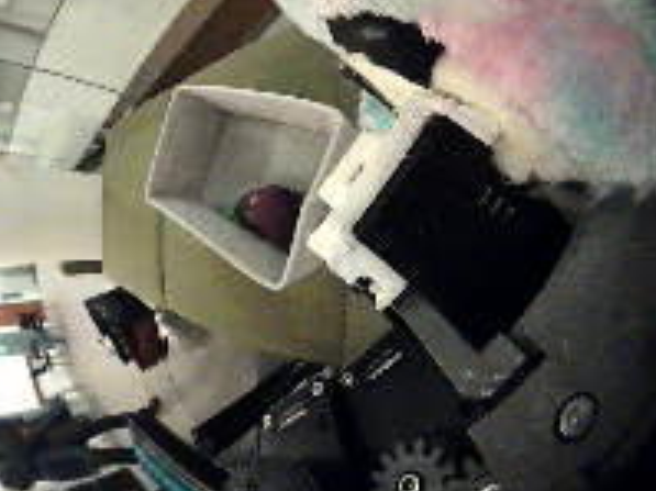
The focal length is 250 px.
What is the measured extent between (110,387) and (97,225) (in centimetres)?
236.8

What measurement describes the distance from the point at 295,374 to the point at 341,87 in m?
0.615

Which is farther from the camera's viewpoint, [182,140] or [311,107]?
[182,140]

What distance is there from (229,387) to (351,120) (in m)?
1.362

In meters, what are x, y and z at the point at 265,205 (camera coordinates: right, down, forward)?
(-0.098, -0.062, 0.385)

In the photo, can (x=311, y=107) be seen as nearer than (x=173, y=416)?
Yes

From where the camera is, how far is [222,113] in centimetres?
47.2

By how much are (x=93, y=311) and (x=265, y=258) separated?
50.32 inches

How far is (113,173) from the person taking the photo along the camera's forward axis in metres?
0.770

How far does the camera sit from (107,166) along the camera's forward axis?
0.797m

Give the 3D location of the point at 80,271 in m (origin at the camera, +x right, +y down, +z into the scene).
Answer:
(-2.075, 0.336, 1.491)

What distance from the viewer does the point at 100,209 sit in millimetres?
1000

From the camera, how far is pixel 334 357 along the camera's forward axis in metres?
0.479

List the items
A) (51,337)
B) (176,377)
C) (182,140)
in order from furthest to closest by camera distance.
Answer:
(51,337)
(176,377)
(182,140)

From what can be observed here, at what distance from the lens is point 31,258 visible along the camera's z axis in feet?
2.220

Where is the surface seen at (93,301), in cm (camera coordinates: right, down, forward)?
(-119.3, 36.4, 94.9)

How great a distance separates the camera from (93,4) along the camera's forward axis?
111.4 cm

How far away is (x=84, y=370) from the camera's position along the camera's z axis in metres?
2.456

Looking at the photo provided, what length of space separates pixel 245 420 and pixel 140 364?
1.139m

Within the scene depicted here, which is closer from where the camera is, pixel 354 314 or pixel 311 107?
pixel 311 107

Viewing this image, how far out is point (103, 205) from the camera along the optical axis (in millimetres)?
819

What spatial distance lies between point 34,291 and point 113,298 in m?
6.967

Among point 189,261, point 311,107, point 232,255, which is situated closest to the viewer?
point 311,107
